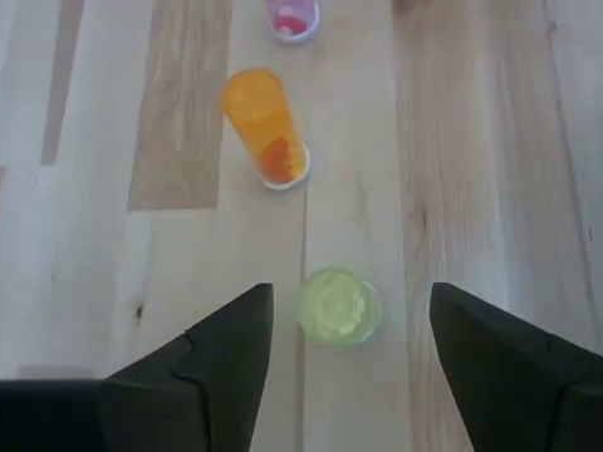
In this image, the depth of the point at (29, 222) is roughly 21 centimetres.
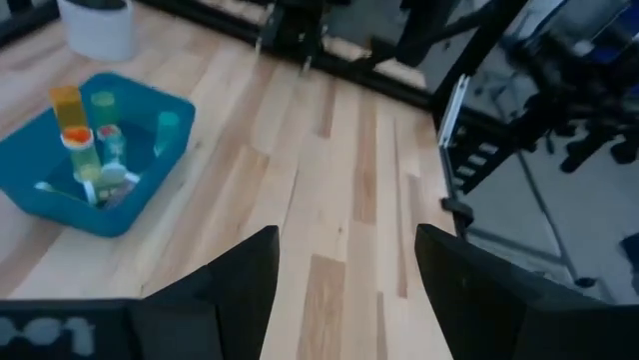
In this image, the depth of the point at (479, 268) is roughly 7 centimetres.
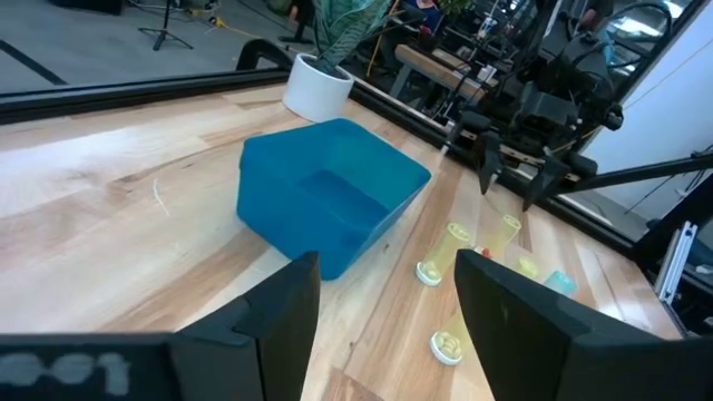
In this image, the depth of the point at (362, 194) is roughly 44 centimetres.
